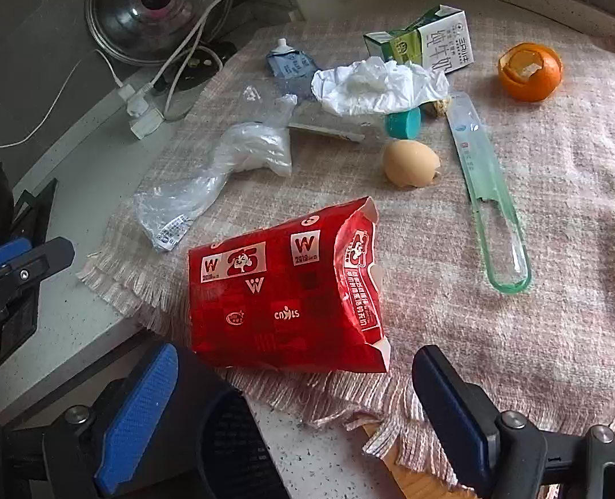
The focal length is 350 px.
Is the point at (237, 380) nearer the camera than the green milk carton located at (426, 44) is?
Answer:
yep
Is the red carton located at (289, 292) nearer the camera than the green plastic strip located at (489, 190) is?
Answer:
yep
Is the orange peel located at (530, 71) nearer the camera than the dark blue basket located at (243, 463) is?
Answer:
yep
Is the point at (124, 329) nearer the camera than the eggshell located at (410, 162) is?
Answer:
nope
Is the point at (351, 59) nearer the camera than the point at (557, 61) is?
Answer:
nope
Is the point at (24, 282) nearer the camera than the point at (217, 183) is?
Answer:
yep
